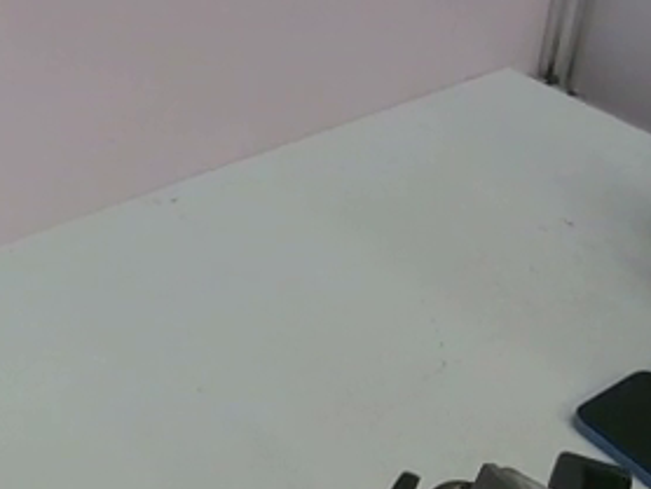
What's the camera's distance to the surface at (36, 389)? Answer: 23.3 inches
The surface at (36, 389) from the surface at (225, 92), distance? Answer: 12.1 inches
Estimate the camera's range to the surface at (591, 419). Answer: 22.8 inches
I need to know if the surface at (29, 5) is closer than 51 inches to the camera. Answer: Yes
